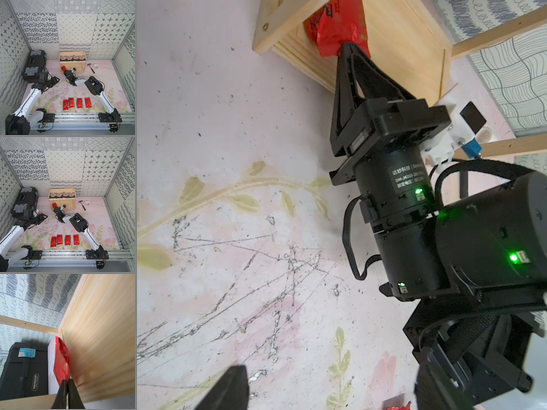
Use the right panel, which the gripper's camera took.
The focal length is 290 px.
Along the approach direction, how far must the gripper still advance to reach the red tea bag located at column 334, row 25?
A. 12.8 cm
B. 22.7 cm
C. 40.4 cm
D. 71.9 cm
B
